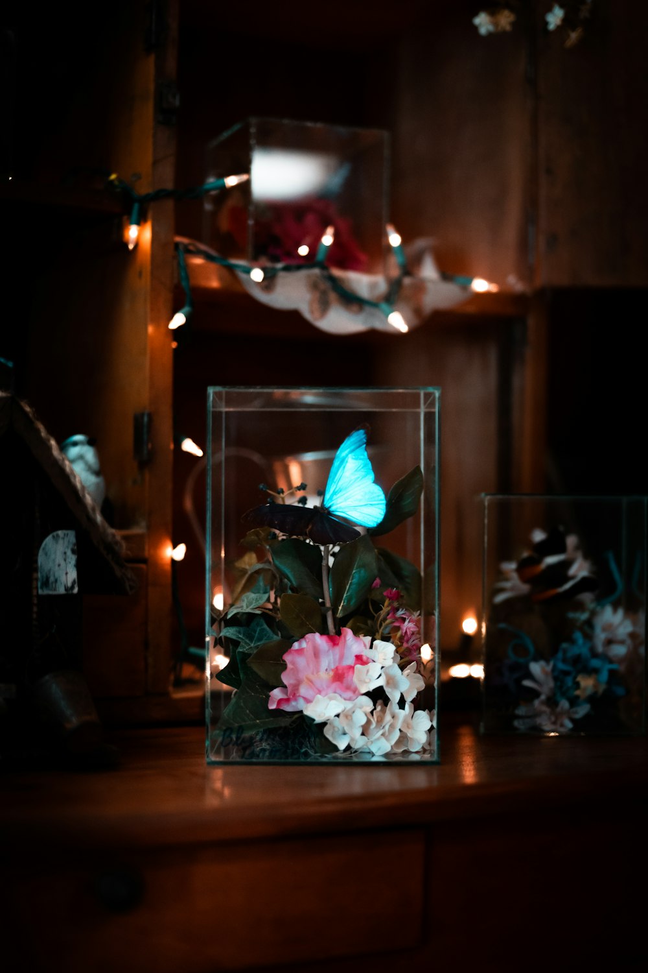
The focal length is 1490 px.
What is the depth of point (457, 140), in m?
1.102
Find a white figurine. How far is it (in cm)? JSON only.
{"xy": [85, 465], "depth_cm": 92.2}
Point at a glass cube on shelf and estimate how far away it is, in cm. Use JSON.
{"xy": [323, 573], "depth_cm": 84.5}
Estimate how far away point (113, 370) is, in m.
0.969
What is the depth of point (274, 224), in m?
1.026
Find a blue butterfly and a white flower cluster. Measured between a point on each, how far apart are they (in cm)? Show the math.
Blue butterfly: pixel (335, 502), depth ≈ 83.4 cm
White flower cluster: pixel (372, 714), depth ≈ 83.4 cm
Difference in the image plane ≈ 12.0 cm
Depth difference = 83.4 - 83.4 = 0.0 cm
Distance = √(difference in the image plane² + depth difference²) = √(12.0² + 0.0²) = 12.0 cm
